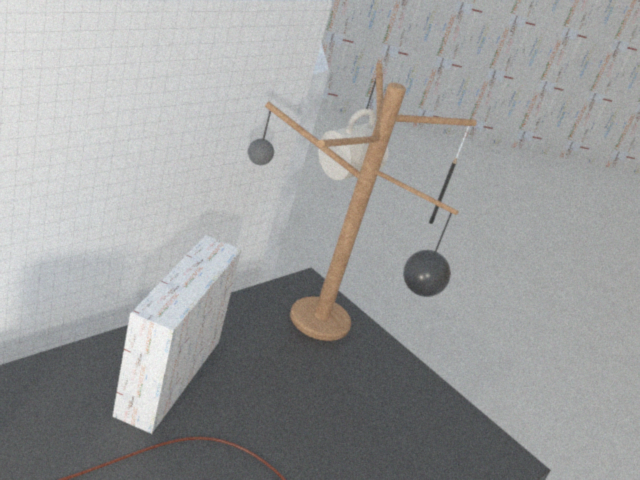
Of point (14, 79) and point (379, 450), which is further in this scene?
point (379, 450)

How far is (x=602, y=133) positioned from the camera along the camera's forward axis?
4146 mm

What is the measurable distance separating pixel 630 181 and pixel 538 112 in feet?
2.091

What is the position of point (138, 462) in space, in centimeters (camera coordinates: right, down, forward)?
(-22.2, 27.2, 96.8)

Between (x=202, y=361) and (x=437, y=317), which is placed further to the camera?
(x=437, y=317)

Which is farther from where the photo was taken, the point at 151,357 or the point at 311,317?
the point at 311,317

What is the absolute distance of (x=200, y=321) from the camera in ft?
3.386

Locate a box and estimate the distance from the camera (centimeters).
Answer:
(174, 332), 93.0 centimeters

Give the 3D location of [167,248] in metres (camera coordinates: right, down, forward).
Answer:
(-0.257, 0.014, 1.337)

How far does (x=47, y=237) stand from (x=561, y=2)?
10.529 ft

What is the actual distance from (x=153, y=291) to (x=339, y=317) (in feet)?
1.335

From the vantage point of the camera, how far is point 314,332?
1252 mm

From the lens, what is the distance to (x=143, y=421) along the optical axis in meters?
1.004

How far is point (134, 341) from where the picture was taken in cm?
94.8

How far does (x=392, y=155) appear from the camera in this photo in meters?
3.661

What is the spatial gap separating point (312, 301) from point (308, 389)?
198mm

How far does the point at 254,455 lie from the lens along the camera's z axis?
102.1 centimetres

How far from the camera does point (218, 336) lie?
46.23 inches
